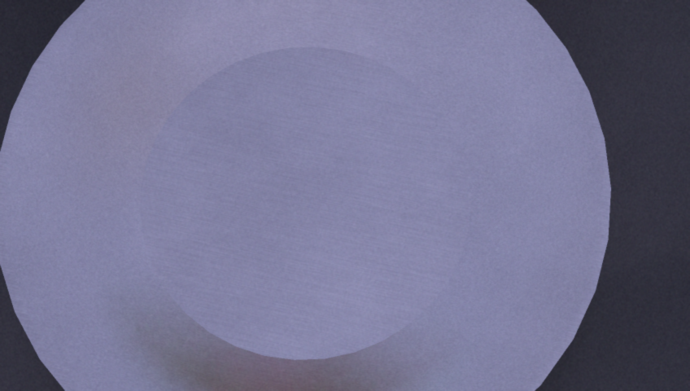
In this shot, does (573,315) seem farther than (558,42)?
No

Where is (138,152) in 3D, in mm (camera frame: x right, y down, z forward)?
(-72, -15, 353)

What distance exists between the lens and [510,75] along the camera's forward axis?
1.152ft

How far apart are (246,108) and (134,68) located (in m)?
0.042

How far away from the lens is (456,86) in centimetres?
35.9

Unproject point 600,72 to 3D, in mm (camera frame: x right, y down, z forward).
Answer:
(93, -45, 369)

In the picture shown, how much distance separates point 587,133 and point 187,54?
0.143 meters

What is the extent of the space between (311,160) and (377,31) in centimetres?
5.4

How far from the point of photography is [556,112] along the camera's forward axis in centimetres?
34.2

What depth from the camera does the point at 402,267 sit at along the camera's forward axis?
0.341 m

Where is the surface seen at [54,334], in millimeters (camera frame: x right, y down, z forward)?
(-91, 43, 315)

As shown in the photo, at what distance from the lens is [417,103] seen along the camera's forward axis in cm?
36.1

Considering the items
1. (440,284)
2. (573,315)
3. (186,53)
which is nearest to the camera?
(573,315)

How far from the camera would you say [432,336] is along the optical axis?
330mm

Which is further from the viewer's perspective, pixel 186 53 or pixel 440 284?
pixel 186 53

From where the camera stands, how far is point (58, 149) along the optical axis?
34.1 cm

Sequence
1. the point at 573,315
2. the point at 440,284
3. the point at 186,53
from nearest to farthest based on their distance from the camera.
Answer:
the point at 573,315, the point at 440,284, the point at 186,53

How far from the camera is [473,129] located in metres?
0.355

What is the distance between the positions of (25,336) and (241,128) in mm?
101

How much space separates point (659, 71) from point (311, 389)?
0.171 metres

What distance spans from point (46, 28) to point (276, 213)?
0.114m

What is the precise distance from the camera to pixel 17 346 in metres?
0.336
